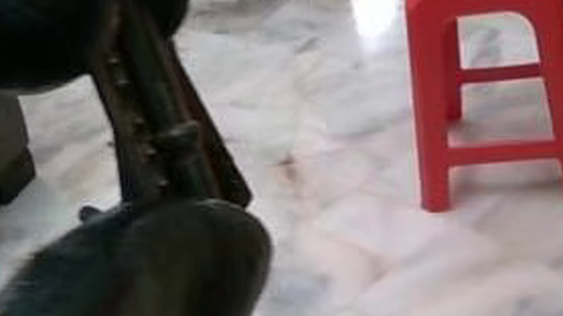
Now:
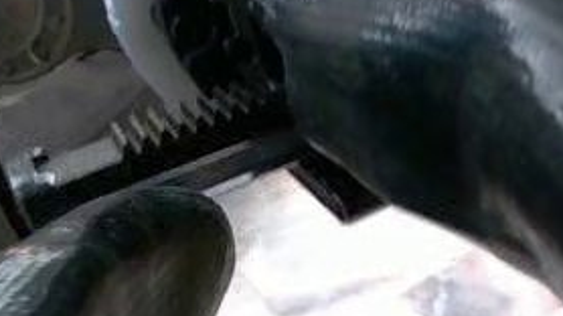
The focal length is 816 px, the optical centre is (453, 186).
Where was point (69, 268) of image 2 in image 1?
on the gripper
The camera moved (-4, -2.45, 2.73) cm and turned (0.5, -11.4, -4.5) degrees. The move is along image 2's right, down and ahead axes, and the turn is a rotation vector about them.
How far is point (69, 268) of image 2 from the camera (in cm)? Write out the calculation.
In image 1: it moves with the camera, so can't triangulate
Depth by eye ≈ 6.9 cm
